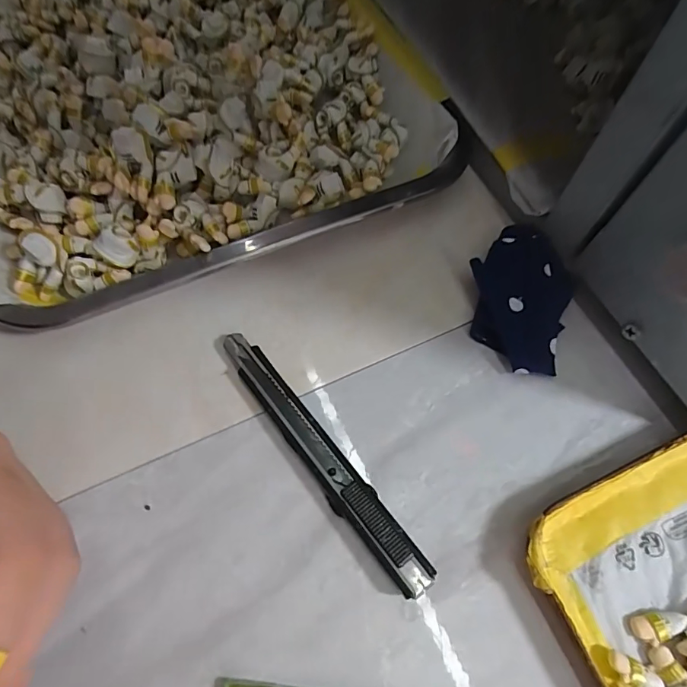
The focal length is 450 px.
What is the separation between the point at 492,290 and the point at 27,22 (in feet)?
1.07

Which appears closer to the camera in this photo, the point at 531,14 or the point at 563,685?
the point at 563,685

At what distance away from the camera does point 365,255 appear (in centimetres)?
23.4

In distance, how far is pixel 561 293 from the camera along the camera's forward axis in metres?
0.22

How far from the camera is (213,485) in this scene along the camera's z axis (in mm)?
187

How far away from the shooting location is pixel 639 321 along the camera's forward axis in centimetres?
19.9

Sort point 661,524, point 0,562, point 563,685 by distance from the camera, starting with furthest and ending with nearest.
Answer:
point 661,524
point 563,685
point 0,562

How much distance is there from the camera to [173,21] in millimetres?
281

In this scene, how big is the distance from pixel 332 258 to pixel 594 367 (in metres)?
0.14

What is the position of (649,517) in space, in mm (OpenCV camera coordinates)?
(123, 71, 181)

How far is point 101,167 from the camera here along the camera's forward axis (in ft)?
0.72

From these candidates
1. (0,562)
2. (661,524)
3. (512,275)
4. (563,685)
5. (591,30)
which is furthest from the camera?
(591,30)

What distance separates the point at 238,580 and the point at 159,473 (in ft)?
0.19

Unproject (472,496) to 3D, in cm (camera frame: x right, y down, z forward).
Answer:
(5.4, 6.5, 18.7)

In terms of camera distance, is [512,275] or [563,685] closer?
[563,685]

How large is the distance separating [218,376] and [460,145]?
172 mm

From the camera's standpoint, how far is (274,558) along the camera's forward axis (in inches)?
6.85

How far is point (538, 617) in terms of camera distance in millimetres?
168

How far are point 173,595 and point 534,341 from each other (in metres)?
0.19

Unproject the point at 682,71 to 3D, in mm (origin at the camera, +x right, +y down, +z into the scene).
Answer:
(106, -85, 151)

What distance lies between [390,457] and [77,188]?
0.20 m

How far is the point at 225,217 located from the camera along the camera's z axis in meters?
0.23

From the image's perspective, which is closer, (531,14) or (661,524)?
(661,524)
